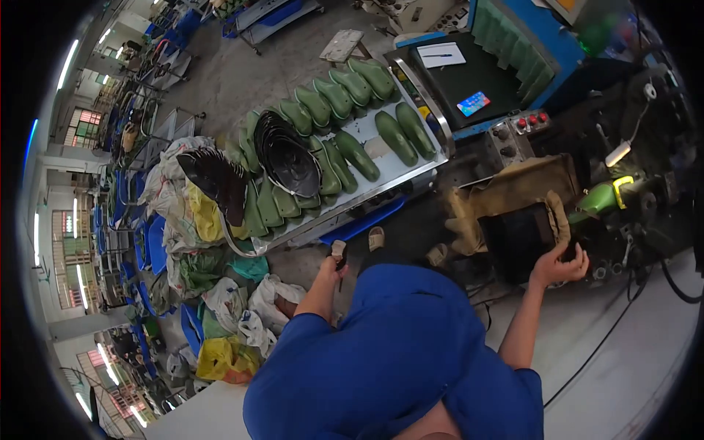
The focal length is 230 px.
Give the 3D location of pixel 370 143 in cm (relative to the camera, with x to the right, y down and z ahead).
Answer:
(1.1, -30.5, 83.7)

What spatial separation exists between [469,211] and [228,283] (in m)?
1.97

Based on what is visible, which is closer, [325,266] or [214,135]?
[325,266]

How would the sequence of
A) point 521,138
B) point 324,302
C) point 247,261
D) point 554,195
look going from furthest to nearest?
point 247,261 → point 521,138 → point 324,302 → point 554,195

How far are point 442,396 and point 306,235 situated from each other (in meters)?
1.10

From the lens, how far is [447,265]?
146.0 cm

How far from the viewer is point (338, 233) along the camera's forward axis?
1.30m

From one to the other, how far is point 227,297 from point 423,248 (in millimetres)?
1648

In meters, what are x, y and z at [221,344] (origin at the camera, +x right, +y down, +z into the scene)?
(-1.146, 0.952, 1.296)

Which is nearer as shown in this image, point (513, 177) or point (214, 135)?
point (513, 177)

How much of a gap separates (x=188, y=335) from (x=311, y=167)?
2855mm

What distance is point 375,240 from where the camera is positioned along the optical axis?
154.2 cm

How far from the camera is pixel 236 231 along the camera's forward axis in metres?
1.50

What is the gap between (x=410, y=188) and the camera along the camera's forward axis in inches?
42.14

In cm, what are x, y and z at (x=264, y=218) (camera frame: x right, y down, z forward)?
(-39.2, -1.7, 79.7)

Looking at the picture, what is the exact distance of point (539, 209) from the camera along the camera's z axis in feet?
1.46

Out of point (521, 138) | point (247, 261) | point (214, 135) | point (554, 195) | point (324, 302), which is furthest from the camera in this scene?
point (214, 135)

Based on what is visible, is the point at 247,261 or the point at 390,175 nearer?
the point at 390,175

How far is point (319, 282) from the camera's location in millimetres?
652

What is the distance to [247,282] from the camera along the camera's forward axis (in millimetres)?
1673

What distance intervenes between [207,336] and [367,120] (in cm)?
229.6

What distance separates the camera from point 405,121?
0.75 meters

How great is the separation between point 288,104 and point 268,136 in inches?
8.70
